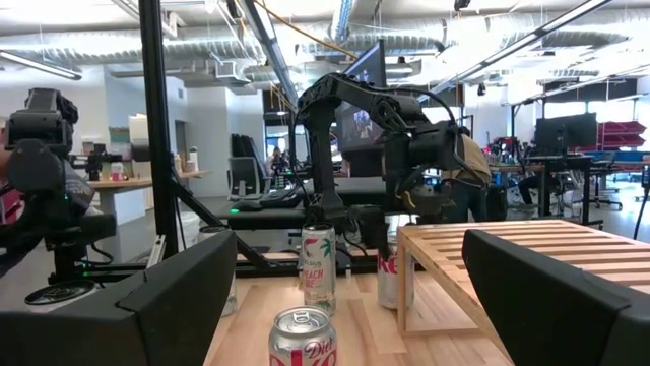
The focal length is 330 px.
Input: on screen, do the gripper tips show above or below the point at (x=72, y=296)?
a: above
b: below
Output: a
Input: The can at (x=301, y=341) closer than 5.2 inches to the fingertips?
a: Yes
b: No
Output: b
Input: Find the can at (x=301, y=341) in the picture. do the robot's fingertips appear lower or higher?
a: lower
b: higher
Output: b
